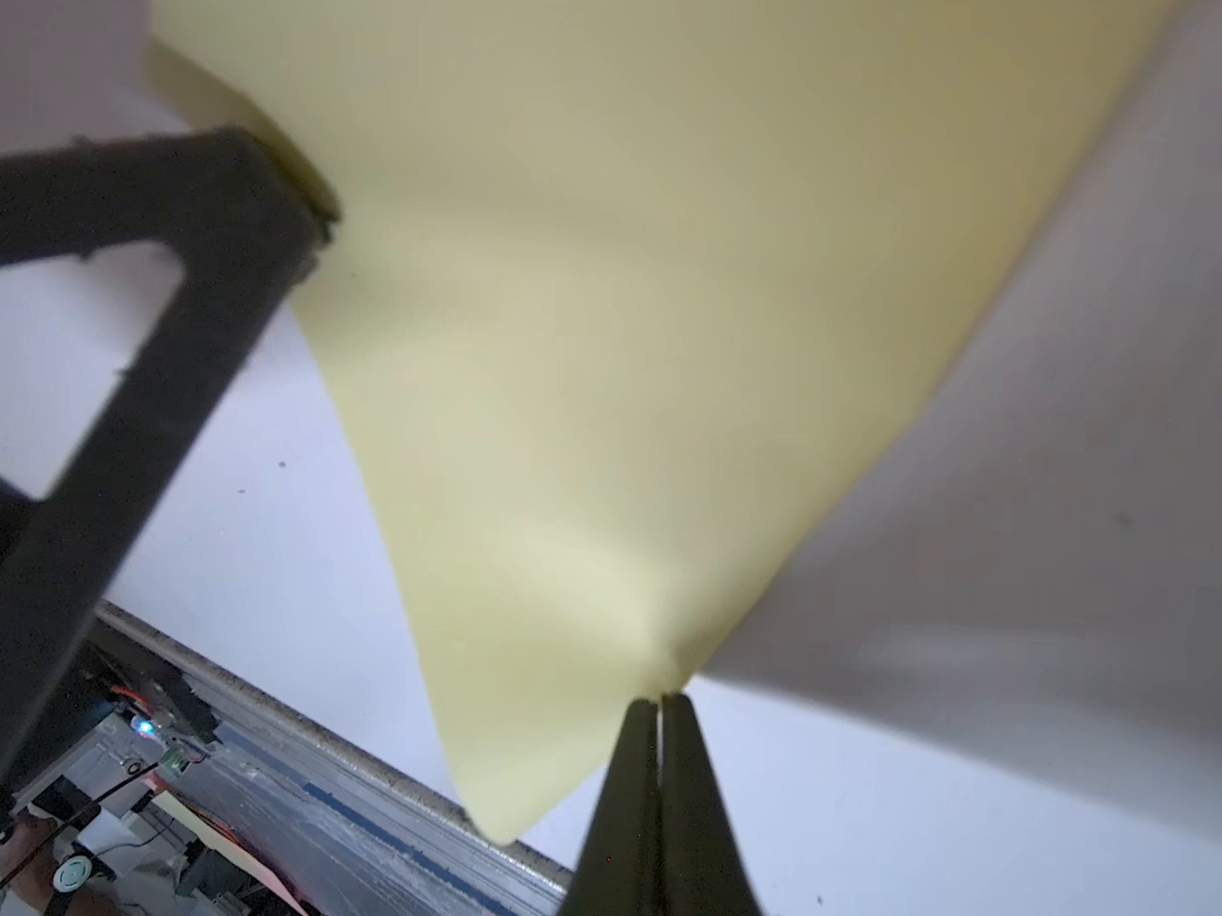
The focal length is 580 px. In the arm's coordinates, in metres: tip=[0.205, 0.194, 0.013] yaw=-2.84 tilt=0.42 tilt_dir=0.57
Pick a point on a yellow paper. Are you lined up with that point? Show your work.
Yellow paper: at (643, 124)
Spot straight below the gripper: (674, 686)
Gap right in the picture ≈ -0.002 m
Gap up in the picture ≈ 0.085 m
Picture right, in the arm's axes = (cos(yaw), sin(yaw)) = (cos(-2.84), sin(-2.84)) = (-0.955, -0.297)
Picture up, in the arm's axes = (-sin(yaw), cos(yaw)) = (0.297, -0.955)
Move = gap right × picture right + gap up × picture up = -0.002 × (-0.955, -0.297) + 0.085 × (0.297, -0.955) = (0.027, -0.081) m
Goal = tip + move = (0.205, 0.194) + (0.027, -0.081) = (0.232, 0.113) m
Distance to move = √(0.027² + (-0.081)²) = 0.085 m
Lined up (within 0.02 m)? 0.085 ≥ 0.02, so no
